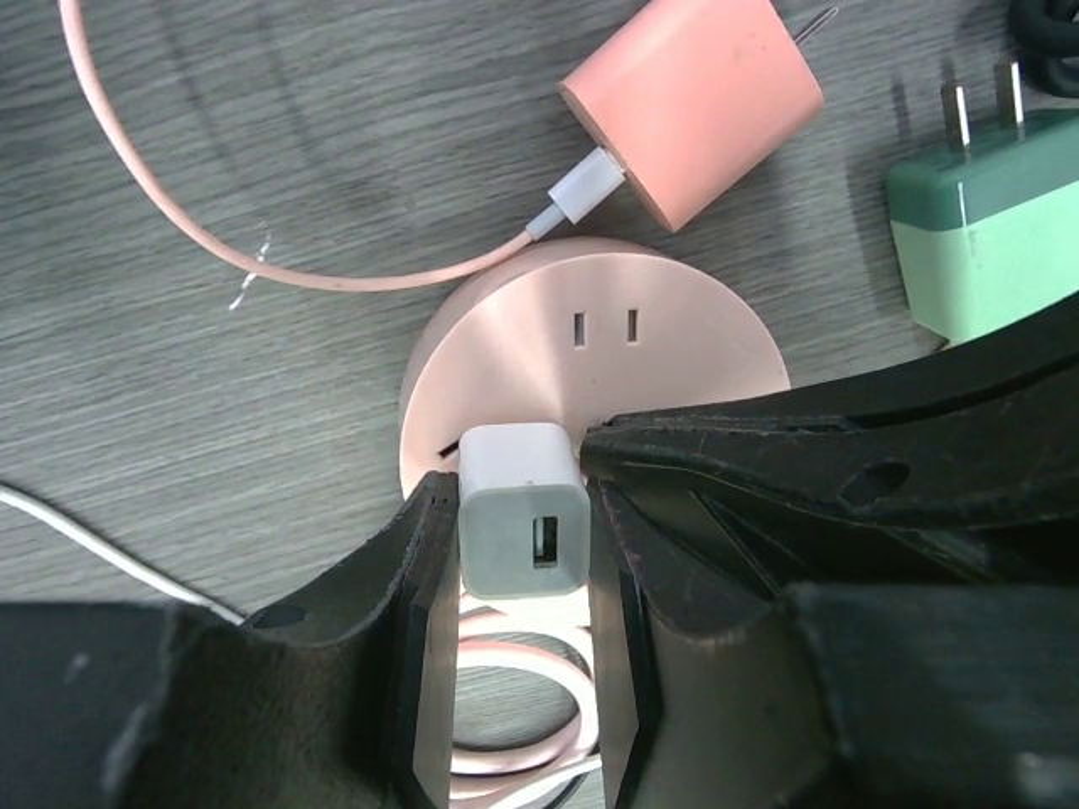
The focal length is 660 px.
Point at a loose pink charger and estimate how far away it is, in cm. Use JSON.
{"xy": [693, 105], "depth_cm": 13.8}
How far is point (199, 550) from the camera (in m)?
0.206
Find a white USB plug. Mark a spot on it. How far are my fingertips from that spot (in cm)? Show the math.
Where the fingertips would meet: pixel (526, 489), depth ~ 14.9 cm
White USB plug: pixel (526, 531), depth ~ 12.9 cm
Ahead = object depth - fingertip depth = 12.9 - 14.9 = -2.0 cm
Right of the fingertips ~ 0.1 cm
Down from the fingertips ~ 0.6 cm
Straight-line distance = sqrt(ahead**2 + right**2 + down**2) = sqrt((-2.0)**2 + 0.1**2 + 0.6**2) = 2.1 cm
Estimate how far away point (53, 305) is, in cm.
17.4
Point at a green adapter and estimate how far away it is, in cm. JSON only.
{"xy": [987, 236], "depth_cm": 15.3}
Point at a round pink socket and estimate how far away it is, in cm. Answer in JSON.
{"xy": [675, 337], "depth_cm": 15.4}
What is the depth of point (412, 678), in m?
0.069
